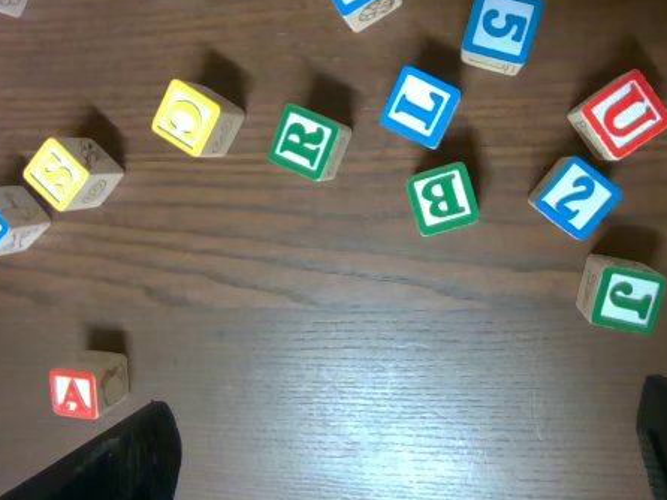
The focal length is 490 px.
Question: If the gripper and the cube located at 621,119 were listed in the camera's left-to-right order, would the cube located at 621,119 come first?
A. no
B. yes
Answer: A

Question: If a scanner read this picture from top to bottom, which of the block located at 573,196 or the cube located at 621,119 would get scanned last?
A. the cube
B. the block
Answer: B

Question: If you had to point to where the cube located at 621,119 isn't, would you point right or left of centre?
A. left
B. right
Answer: A

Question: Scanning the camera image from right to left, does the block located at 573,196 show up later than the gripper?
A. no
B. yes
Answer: A

